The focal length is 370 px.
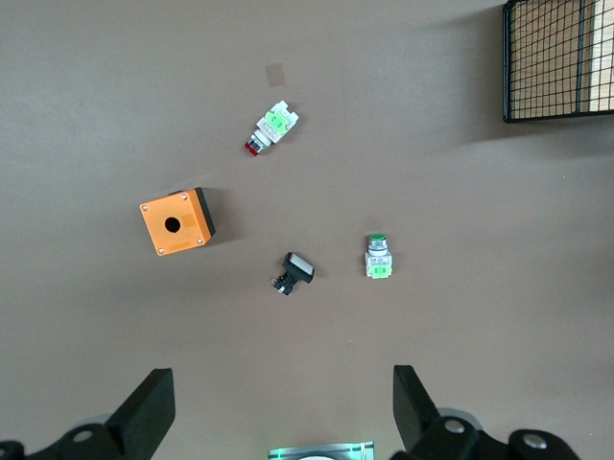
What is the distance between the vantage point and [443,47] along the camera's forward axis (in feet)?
1.689

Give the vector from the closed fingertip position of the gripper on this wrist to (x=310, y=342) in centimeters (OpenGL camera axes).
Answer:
(1.1, -12.2, -46.7)

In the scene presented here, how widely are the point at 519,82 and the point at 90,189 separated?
639 millimetres

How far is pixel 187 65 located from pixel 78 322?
0.455m

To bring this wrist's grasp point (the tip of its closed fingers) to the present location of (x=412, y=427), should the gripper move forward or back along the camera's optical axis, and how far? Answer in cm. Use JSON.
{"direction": "back", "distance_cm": 4.3}

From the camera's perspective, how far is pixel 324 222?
0.578m

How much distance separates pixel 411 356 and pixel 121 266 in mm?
506

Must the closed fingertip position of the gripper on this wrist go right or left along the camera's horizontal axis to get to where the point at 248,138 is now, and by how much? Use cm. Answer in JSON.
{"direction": "left", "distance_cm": 7.9}

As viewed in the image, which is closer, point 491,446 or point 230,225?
point 491,446

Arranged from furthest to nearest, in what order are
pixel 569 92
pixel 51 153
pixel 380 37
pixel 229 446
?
pixel 229 446, pixel 51 153, pixel 380 37, pixel 569 92

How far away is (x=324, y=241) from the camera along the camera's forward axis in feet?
1.923

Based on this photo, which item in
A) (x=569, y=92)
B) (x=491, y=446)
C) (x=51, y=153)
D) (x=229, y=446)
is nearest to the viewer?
(x=491, y=446)

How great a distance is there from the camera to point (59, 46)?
0.515 m

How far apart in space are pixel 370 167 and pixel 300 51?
191 millimetres

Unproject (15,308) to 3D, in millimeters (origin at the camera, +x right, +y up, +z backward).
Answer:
(-490, -123, -614)

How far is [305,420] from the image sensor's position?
671 millimetres

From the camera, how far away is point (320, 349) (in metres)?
0.635

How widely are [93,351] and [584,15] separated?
0.819m

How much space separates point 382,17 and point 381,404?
624 mm

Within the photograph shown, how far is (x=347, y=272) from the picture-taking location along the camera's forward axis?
59.9 cm

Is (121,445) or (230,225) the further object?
(230,225)

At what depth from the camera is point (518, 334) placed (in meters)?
0.628

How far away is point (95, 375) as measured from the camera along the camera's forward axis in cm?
64.6

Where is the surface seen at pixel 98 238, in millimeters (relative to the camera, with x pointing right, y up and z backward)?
(-335, -6, -584)

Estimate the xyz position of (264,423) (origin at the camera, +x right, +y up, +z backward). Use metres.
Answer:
(-0.083, -0.344, -0.673)

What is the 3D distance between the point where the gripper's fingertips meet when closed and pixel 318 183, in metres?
0.423
